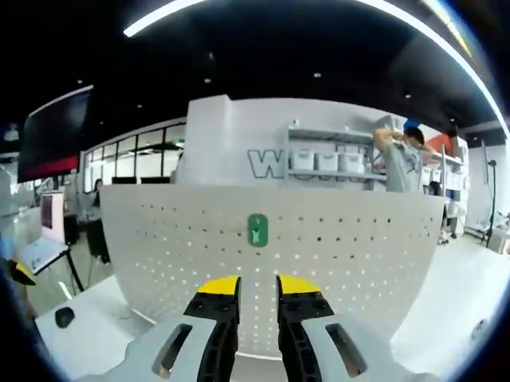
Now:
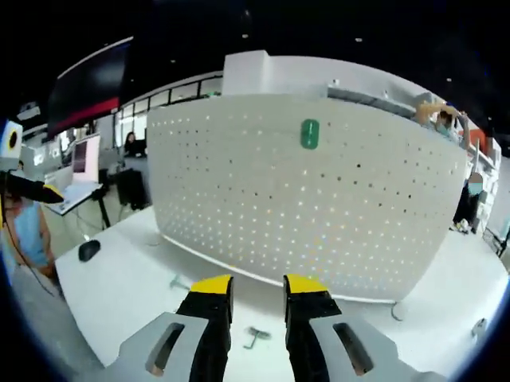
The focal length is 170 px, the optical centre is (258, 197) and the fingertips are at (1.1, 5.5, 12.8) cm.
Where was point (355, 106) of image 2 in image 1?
[306, 191]
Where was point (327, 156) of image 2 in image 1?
[280, 252]
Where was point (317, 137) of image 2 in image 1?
[266, 234]
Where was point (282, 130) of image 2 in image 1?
[231, 227]
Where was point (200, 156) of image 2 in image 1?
[156, 246]
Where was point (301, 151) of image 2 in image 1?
[251, 249]
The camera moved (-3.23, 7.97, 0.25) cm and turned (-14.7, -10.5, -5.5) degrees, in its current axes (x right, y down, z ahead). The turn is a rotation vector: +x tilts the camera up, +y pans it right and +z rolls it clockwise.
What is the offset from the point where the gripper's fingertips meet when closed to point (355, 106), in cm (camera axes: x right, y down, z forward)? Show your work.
In image 1: (306, 191)
Lens distortion: too large to triangulate
Depth: about 18.3 cm
Right of the camera: about 13.7 cm
Down from the camera: about -12.9 cm
Offset = (right, down, depth) - fingertips = (13.7, -12.9, 18.3) - (1.1, 5.5, 12.8) = (12.6, -18.4, 5.5) cm
If I closed now, would that point be between the fingertips? no
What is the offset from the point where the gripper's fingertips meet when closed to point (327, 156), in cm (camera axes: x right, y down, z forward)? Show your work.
In image 1: (280, 252)
Lens distortion: too large to triangulate
Depth: about 22.3 cm
Right of the camera: about 10.0 cm
Down from the camera: about -5.9 cm
Offset = (right, down, depth) - fingertips = (10.0, -5.9, 22.3) - (1.1, 5.5, 12.8) = (8.9, -11.4, 9.5) cm
If I closed now, would that point be between the fingertips? no
